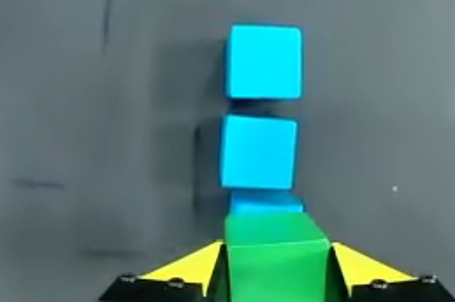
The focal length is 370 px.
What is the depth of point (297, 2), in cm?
18.8
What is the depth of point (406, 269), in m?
0.20
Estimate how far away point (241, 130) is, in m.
0.15
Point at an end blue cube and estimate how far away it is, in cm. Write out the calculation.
Pixel: (266, 55)
Edges: (227, 62), (301, 62)
Size in pixels = 301 − 227 = 74 px
Physical size ≈ 3.1 cm
Depth = focal length × physical size ÷ size in pixels = 370 × 3.1 ÷ 74 = 15.5 cm
